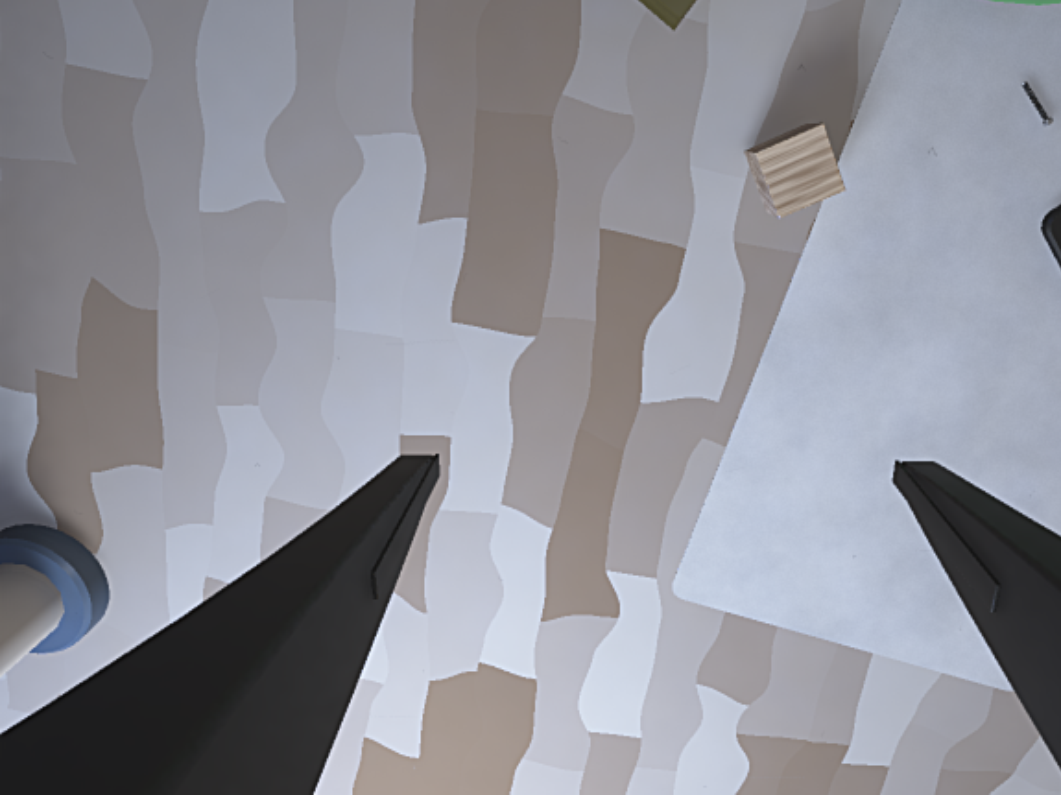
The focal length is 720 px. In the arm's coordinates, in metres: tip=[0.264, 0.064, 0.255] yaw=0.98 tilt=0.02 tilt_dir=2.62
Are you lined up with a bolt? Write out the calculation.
Bolt: at (1037, 106)
Spot straight below the gripper: (634, 251)
Gap right in the image ≈ 0.211 m
Gap up in the image ≈ 0.077 m
Image right, in the arm's axes = (cos(yaw), sin(yaw)) = (cos(0.98), sin(0.98)) = (0.557, 0.830)
Image up, in the arm's axes = (-sin(yaw), cos(yaw)) = (-0.830, 0.557)
Move = gap right · image right + gap up · image up = 0.211 · (0.557, 0.830) + 0.077 · (-0.830, 0.557) = (0.054, 0.218) m
New position = tip + move = (0.264, 0.064) + (0.054, 0.218) = (0.318, 0.282) m
Length of the move = √(0.054² + 0.218²) = 0.225 m
Lined up (within 0.02 m)? 0.225 ≥ 0.02, so no
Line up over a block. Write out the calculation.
Block: at (796, 170)
Spot straight below the gripper: (634, 251)
Gap right in the image ≈ 0.080 m
Gap up in the image ≈ 0.046 m
Image right, in the arm's axes = (cos(yaw), sin(yaw)) = (cos(0.98), sin(0.98)) = (0.557, 0.830)
Image up, in the arm's axes = (-sin(yaw), cos(yaw)) = (-0.830, 0.557)
Move = gap right · image right + gap up · image up = 0.080 · (0.557, 0.830) + 0.046 · (-0.830, 0.557) = (0.006, 0.092) m
New position = tip + move = (0.264, 0.064) + (0.006, 0.092) = (0.270, 0.156) m
Length of the move = √(0.006² + 0.092²) = 0.092 m
Lined up before the move (within 0.02 m)? 0.092 ≥ 0.02, so no
